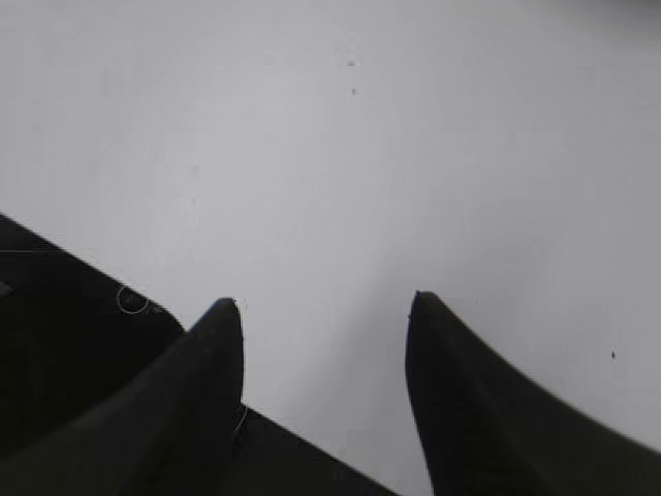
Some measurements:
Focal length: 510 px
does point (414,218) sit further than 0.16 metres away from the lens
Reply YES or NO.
YES

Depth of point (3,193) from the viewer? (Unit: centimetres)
About 28.6 centimetres from the camera.

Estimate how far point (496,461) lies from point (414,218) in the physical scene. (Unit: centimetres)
Just about 23.6 centimetres.

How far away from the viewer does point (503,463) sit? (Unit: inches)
2.6 inches from the camera.

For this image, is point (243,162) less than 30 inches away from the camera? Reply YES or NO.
YES

